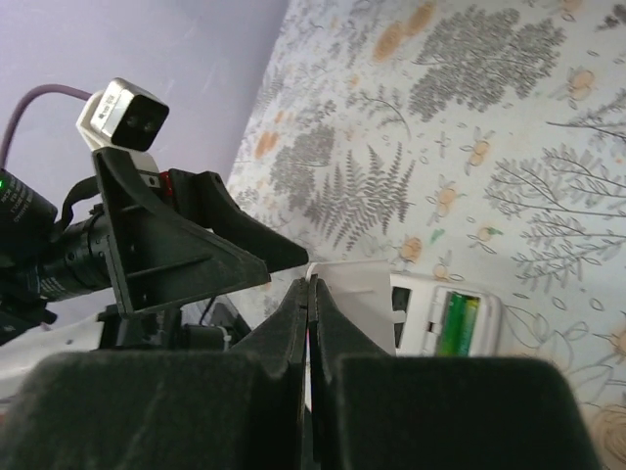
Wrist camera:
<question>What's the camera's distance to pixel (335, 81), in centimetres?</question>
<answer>Somewhere near 44.3 centimetres.</answer>
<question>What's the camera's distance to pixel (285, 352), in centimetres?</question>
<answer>Somewhere near 8.0 centimetres.</answer>
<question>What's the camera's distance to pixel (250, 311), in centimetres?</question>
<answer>Somewhere near 47.1 centimetres.</answer>
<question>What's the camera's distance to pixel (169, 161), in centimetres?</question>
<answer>Somewhere near 68.9 centimetres.</answer>
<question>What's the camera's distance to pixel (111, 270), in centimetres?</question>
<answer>Somewhere near 22.2 centimetres.</answer>
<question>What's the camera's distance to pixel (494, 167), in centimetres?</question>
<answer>Somewhere near 23.0 centimetres.</answer>
